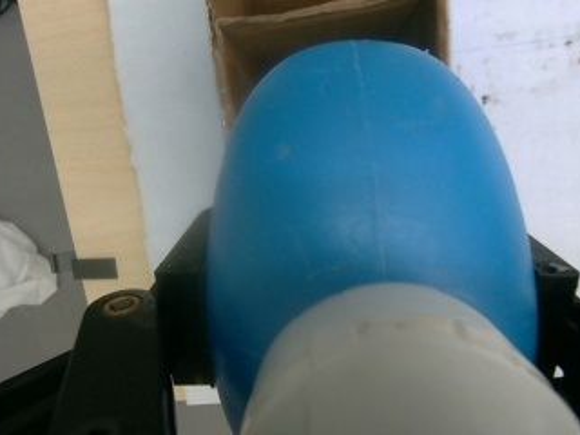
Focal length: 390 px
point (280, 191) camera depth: 71mm.
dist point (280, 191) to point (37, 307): 1322mm.
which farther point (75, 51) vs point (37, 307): Point (37, 307).
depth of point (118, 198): 379mm.
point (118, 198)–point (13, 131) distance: 906mm.
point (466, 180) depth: 69mm.
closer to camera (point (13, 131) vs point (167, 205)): Point (167, 205).
